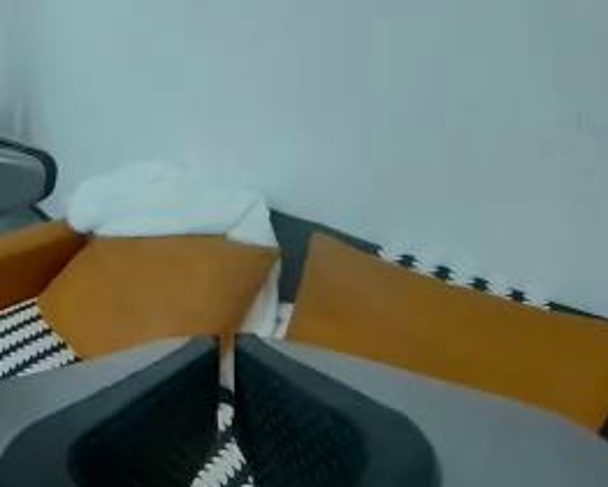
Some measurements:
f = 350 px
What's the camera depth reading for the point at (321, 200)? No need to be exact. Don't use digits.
Seventy-four centimetres.

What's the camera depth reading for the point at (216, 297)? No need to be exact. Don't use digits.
Sixty-four centimetres.

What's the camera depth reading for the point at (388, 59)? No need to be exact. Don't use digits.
Fifty-seven centimetres.

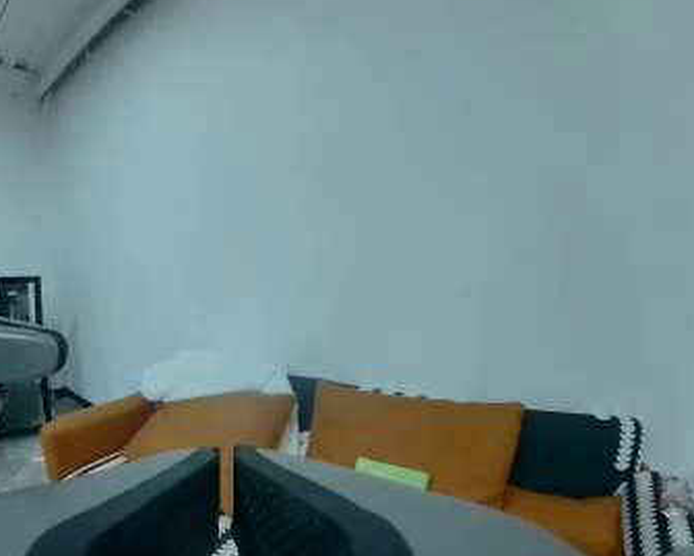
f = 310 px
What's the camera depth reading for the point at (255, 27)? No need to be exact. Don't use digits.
One hundred five centimetres.

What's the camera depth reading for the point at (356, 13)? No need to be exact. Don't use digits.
Ninety-four centimetres.

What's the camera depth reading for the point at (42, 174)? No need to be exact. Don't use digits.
One hundred sixty-four centimetres.

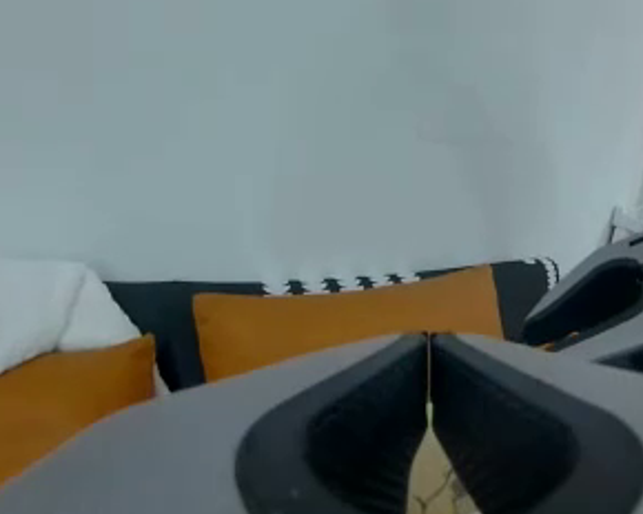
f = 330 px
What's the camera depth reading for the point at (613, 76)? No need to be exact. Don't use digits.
Sixty-eight centimetres.

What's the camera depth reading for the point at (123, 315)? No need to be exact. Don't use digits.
Forty-eight centimetres.

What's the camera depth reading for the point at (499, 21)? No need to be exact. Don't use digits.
Fifty-three centimetres.

